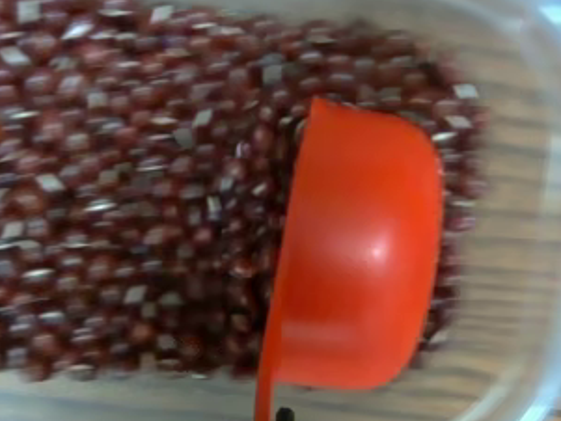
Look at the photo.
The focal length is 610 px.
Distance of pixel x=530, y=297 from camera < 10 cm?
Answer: No.
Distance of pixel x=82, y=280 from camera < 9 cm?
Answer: No.
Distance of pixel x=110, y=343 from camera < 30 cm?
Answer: Yes.
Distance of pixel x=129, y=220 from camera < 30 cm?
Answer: Yes.
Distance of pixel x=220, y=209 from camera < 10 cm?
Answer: No.
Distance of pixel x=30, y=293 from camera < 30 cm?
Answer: Yes.
